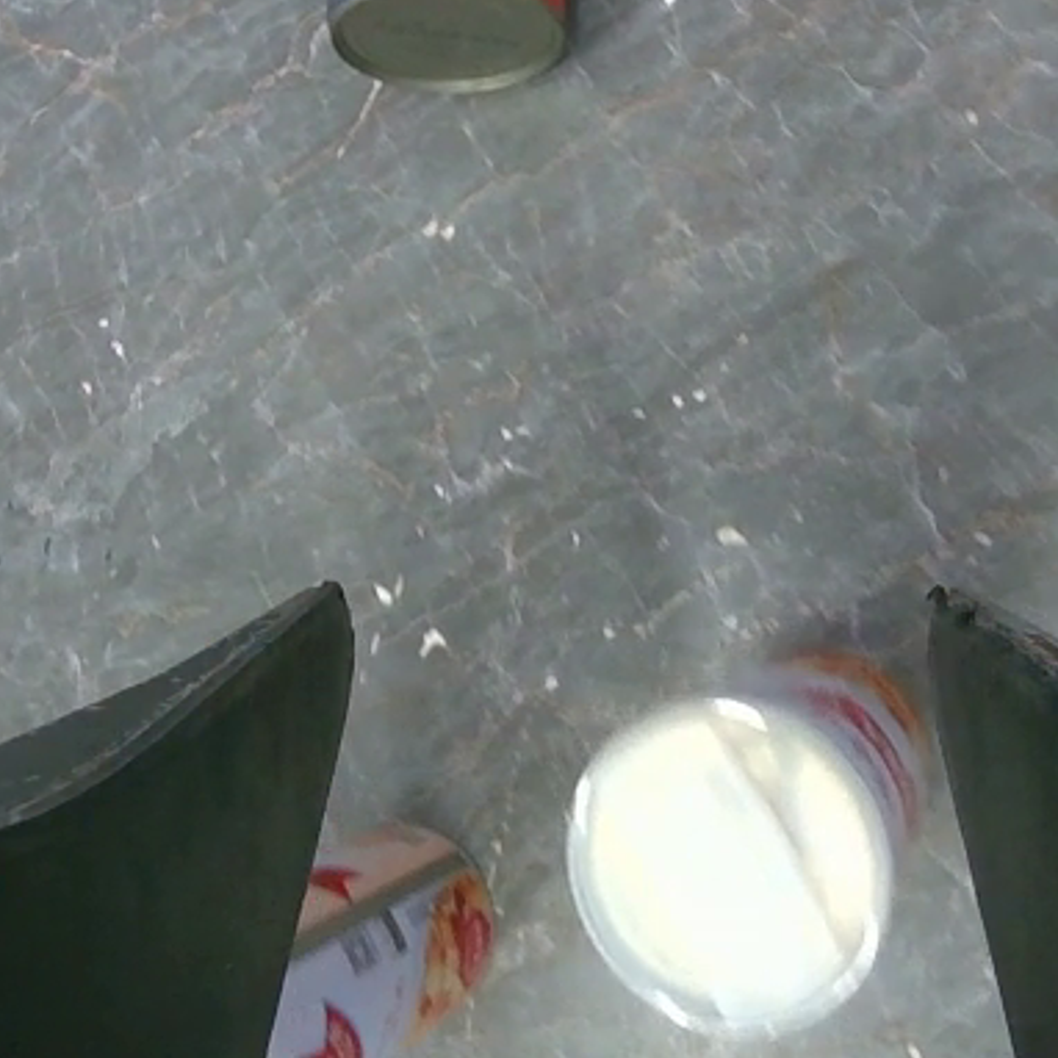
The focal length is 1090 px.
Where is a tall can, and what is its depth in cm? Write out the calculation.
Position in the image: (743, 823)
Edges: (698, 695), (834, 1007)
Apparent size = sqrt((834 - 698)^2 + (1007 - 695)^2) = 340 px
Real size ≈ 6.4 cm
Depth = focal length * real size / apparent size = 1090 * 6.4 / 340 = 20.5 cm
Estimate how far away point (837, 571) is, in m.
0.327
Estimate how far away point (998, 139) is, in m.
0.316
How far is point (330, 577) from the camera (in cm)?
38.6
